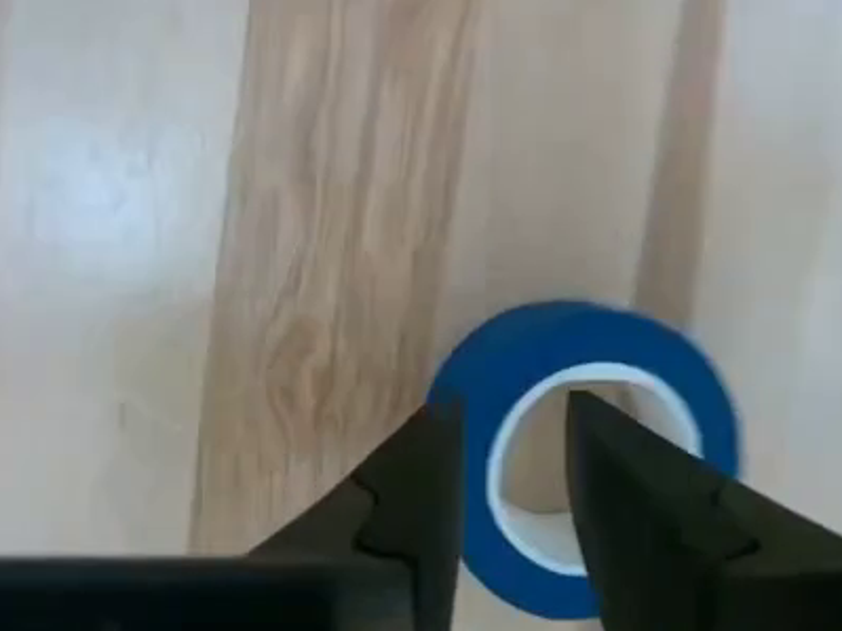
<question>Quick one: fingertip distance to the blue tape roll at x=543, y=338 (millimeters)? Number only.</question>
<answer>24</answer>
